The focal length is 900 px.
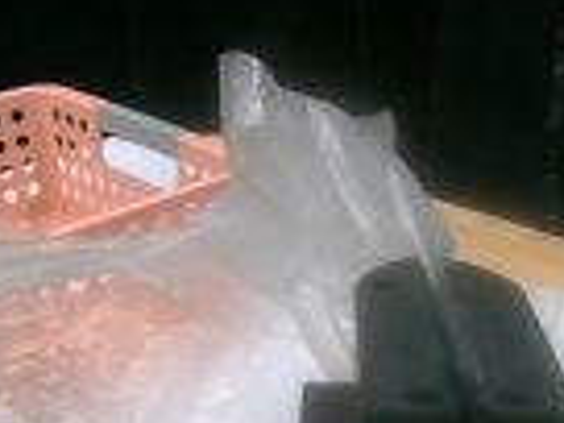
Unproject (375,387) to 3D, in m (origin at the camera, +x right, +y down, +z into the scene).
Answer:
(0.009, 0.016, 0.082)

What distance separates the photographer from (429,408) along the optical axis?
79 millimetres

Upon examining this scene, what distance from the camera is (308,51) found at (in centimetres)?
159.3

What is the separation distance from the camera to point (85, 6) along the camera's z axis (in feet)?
4.65

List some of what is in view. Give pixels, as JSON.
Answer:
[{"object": "plastic bag", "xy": [313, 167]}]

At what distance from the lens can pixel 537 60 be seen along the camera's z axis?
1694mm

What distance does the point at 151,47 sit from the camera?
1525 mm

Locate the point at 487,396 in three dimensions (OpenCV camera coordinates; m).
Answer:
(0.018, 0.016, 0.078)

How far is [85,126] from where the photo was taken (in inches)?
21.54

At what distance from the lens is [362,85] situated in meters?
1.64

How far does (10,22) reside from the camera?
1.33 m
